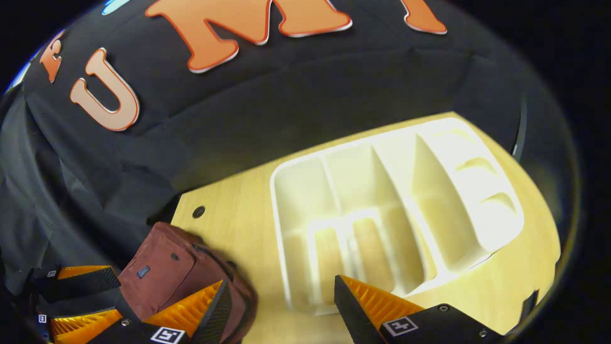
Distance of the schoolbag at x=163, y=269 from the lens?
Somewhere near 0.317 m.

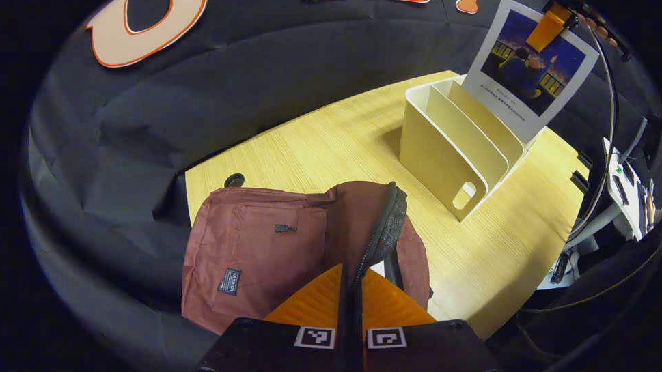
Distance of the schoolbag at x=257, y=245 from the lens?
Somewhere near 0.323 m.

